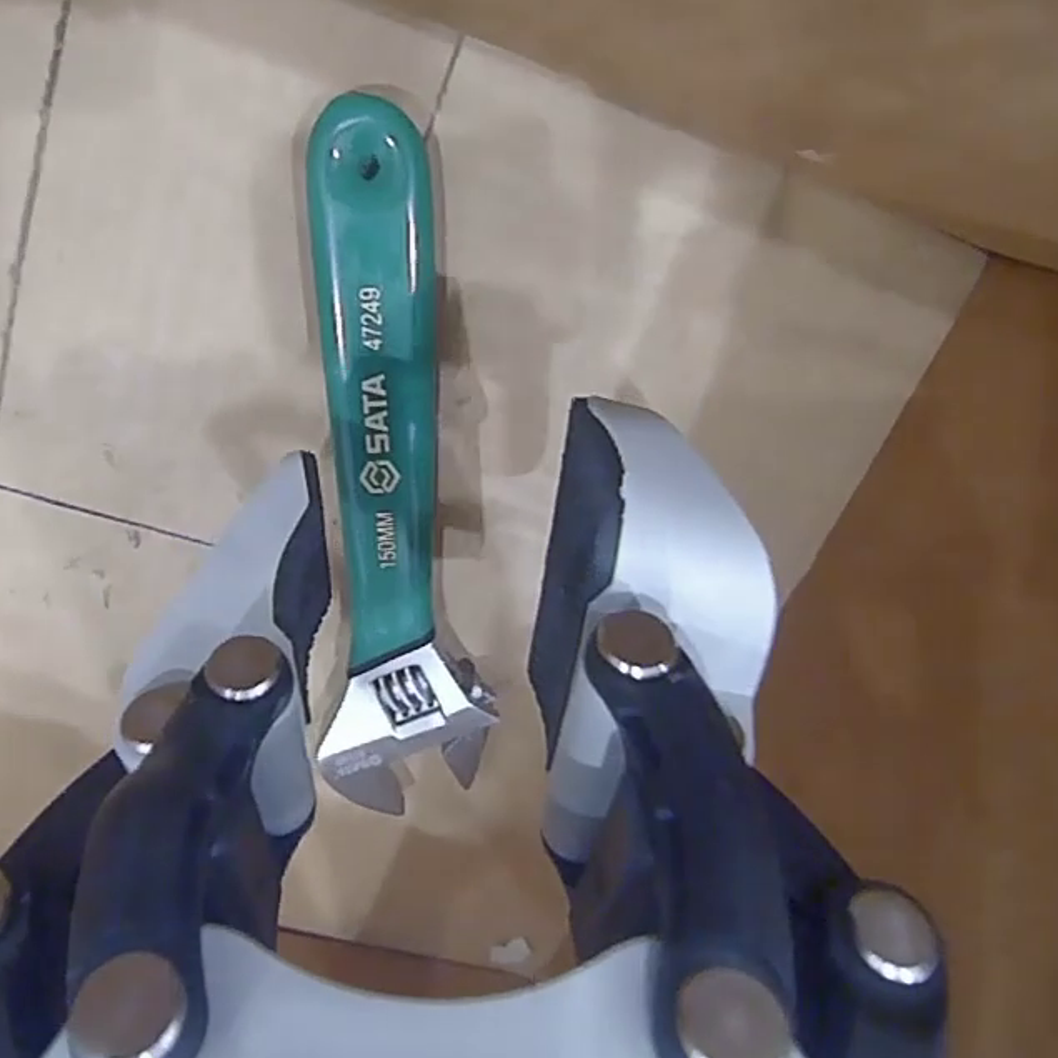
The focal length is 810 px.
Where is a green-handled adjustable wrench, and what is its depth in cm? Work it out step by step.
Position in the image: (417, 695)
Opposite edges: (393, 104), (407, 757)
Size in pixels = sqrt((407 - 393)^2 + (757 - 104)^2) = 653 px
Actual size: about 13.4 cm
Distance from the camera = focal length * actual size / size in pixels = 810 * 13.4 / 653 = 16.6 cm
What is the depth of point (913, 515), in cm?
15.3
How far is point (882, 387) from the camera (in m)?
0.162
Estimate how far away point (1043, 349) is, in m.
0.134
